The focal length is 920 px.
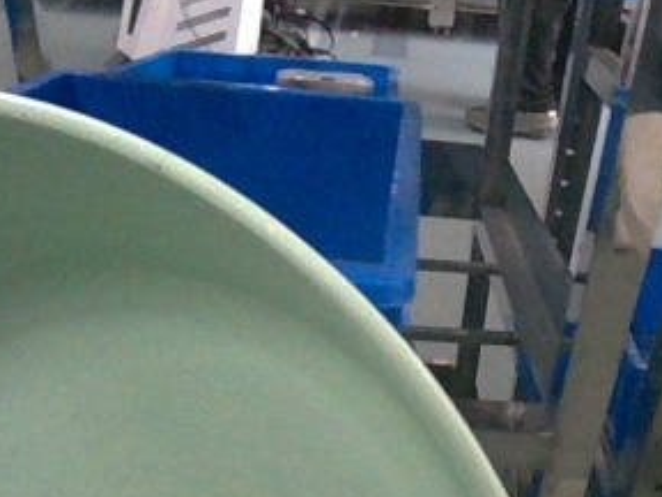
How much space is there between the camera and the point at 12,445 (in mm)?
117

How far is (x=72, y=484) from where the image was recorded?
11.5cm

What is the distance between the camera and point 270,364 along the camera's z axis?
0.100 m

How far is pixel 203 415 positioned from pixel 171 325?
0.036 ft

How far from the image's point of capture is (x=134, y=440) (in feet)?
0.367

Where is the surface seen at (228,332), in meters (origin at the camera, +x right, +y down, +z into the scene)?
(-0.011, 0.009, 0.101)

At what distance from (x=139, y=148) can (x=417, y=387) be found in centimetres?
2.8

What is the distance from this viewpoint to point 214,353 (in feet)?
0.344

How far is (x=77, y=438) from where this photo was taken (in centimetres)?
11.4

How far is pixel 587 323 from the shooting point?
0.637 meters

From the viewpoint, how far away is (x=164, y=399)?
0.358 ft

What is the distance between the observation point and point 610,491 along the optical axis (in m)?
0.830

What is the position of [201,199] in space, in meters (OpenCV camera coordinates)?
(-0.009, -0.003, 0.069)

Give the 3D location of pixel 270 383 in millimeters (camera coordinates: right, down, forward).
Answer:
(-6, 15, 102)
